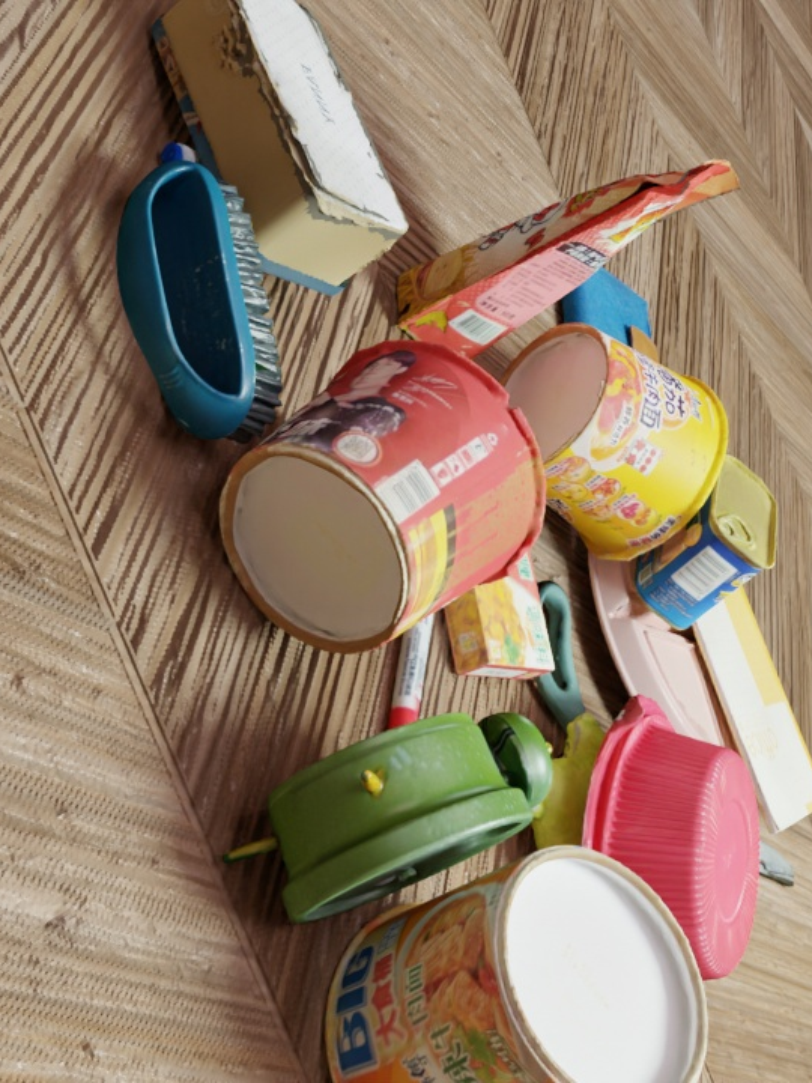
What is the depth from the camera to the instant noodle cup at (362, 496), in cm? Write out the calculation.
Edge pixels: (258, 610), (504, 387)
Physical span parallel to the image plane ~ 16.2 cm
Span in the image = sqrt((504 - 258)**2 + (610 - 387)**2) = 332 px
Focal length ~ 1380 px
Depth = focal length * physical span / span in the image = 1380 * 16.2 / 332 = 67.3 cm
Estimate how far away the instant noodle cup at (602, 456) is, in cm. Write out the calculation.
Edge pixels: (528, 345), (691, 520)
Physical span parallel to the image plane ~ 16.0 cm
Span in the image = sqrt((691 - 528)**2 + (520 - 345)**2) = 239 px
Depth = focal length * physical span / span in the image = 1380 * 16.0 / 239 = 92.4 cm
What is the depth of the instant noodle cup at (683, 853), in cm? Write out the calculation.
Edge pixels: (598, 752), (753, 924)
Physical span parallel to the image plane ~ 14.1 cm
Span in the image = sqrt((753 - 598)**2 + (924 - 752)**2) = 232 px
Depth = focal length * physical span / span in the image = 1380 * 14.1 / 232 = 83.9 cm
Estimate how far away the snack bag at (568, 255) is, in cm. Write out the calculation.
Edge pixels: (401, 331), (735, 171)
Physical span parallel to the image plane ~ 23.0 cm
Span in the image = sqrt((735 - 401)**2 + (331 - 171)**2) = 370 px
Depth = focal length * physical span / span in the image = 1380 * 23.0 / 370 = 85.8 cm
